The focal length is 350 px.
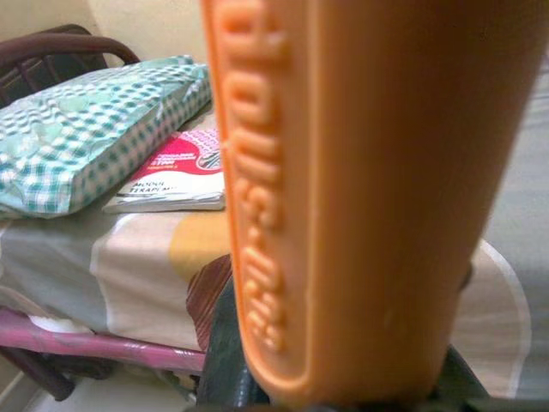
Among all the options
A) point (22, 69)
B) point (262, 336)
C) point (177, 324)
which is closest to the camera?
point (262, 336)

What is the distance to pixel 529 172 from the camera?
0.446m

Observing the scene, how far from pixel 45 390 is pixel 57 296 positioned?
0.480m

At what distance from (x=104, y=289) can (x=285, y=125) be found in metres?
0.602

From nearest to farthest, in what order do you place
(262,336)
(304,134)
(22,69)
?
(304,134) < (262,336) < (22,69)

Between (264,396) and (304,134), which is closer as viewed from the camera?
(304,134)

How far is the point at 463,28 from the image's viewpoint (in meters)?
0.038

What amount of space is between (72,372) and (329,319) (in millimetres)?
1089

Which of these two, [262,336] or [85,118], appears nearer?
[262,336]

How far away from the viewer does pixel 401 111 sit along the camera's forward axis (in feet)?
0.135

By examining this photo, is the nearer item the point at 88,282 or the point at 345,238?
the point at 345,238

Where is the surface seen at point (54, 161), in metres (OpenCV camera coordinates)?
(-0.319, -0.063, 0.495)

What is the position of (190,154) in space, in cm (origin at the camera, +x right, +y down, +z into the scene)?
(-16.0, -9.3, 64.2)

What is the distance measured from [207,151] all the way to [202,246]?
0.774ft

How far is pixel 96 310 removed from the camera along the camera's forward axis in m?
0.592

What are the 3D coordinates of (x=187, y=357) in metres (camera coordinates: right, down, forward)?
(-0.148, 0.248, 0.570)

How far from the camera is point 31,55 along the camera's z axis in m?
0.854

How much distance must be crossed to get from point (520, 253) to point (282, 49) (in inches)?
15.84

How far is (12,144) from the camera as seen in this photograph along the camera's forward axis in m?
0.533

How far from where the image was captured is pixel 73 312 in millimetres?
607

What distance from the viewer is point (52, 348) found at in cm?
64.9

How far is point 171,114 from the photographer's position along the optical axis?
2.376ft

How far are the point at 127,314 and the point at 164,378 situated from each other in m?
0.375
